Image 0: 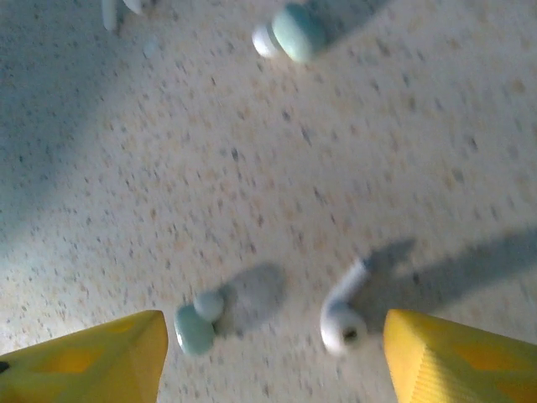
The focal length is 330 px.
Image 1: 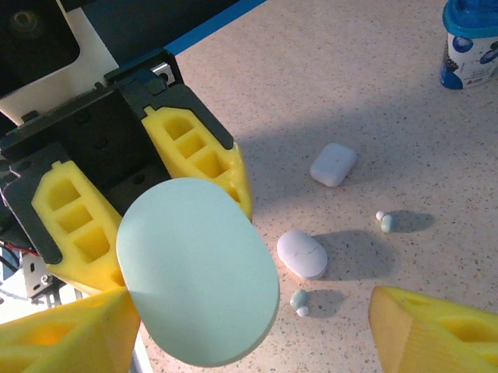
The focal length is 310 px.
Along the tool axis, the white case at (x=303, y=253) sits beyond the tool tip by 0.19m.
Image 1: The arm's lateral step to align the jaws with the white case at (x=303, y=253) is 0.05m right.
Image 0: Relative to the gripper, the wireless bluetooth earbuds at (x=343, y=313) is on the right.
